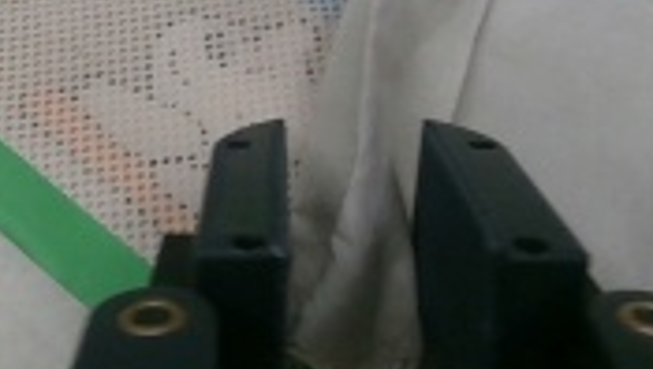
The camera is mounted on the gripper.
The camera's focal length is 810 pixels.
[INFO] pixel (x=580, y=300) range from camera: 7.4 cm
[INFO] range pixel (x=606, y=229) to pixel (x=98, y=46): 8.2 cm
[INFO] pixel (x=639, y=54) depth value: 12.0 cm
[INFO] straight-line distance pixel (x=639, y=54) to pixel (x=184, y=203): 7.0 cm
